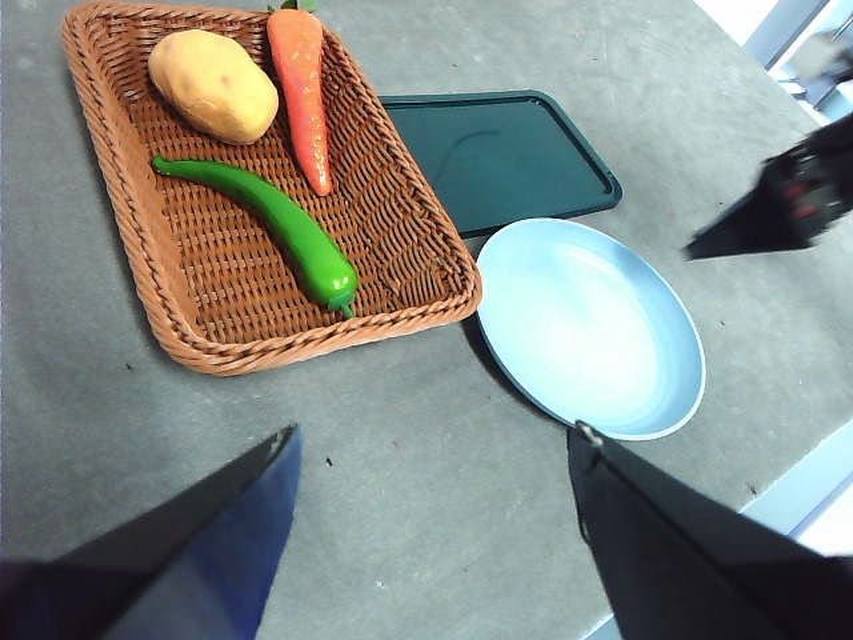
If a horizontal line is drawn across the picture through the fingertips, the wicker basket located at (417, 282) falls above it.
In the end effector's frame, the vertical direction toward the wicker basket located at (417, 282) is down.
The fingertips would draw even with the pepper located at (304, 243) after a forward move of 9.8 inches.
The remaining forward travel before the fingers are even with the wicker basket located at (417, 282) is 10.7 inches.
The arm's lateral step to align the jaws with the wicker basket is 0.5 inches left.
